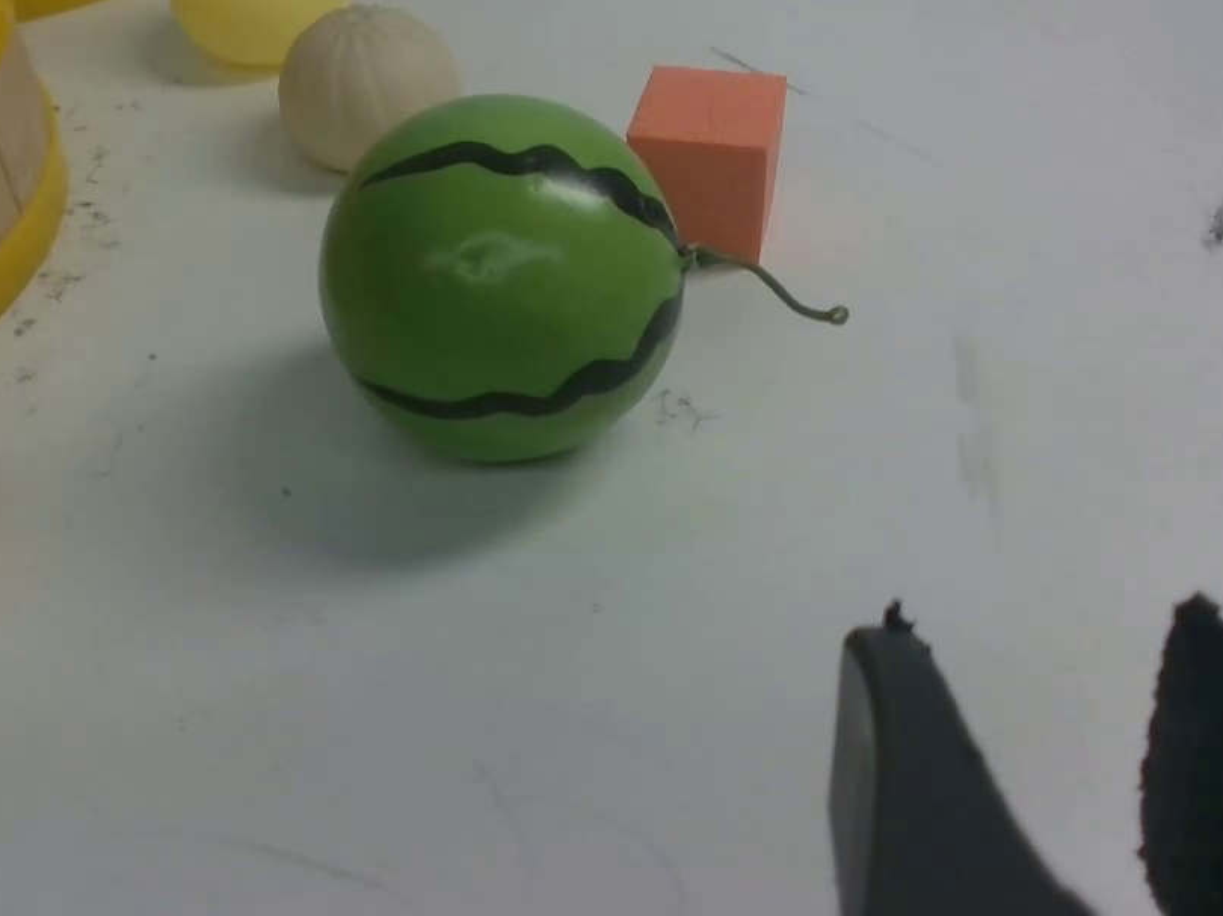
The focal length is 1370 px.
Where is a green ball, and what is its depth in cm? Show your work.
Pixel: (502, 275)
Edge pixels: (385, 133), (618, 417)
Apparent size = √((618 - 385)² + (417 - 133)²) = 367 px
Physical size ≈ 7.2 cm
Distance = focal length · physical size / apparent size = 1370 · 7.2 / 367 = 26.9 cm
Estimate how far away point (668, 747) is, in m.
0.244
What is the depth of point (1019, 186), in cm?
35.4
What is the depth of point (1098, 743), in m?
0.238
